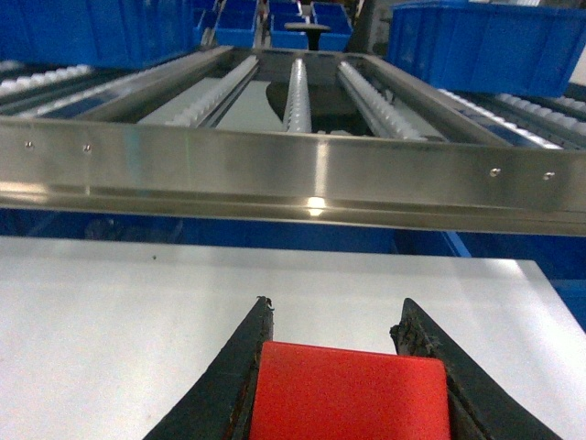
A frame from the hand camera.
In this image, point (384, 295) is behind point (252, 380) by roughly 35.8cm.
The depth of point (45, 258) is 44.4cm.
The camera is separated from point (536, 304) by 43.8cm.
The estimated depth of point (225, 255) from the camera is 46.4cm.
